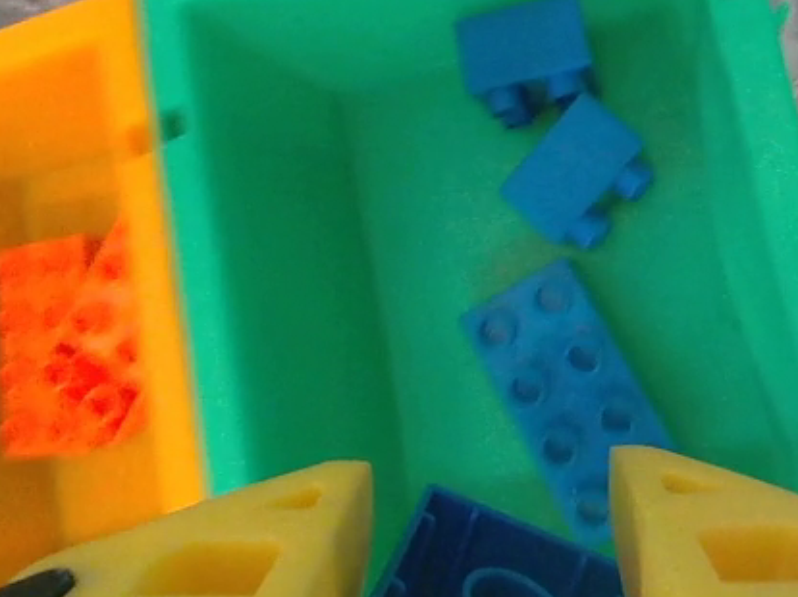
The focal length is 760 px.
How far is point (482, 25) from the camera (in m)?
0.184
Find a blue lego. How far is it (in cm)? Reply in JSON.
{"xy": [563, 380], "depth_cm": 18.4}
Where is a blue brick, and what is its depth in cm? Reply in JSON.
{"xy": [585, 162], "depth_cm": 17.5}
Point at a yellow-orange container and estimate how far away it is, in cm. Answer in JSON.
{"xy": [2, 139], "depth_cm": 20.8}
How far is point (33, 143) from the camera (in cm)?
21.7
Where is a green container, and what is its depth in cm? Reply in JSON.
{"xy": [332, 158], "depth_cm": 20.9}
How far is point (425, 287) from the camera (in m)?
0.214
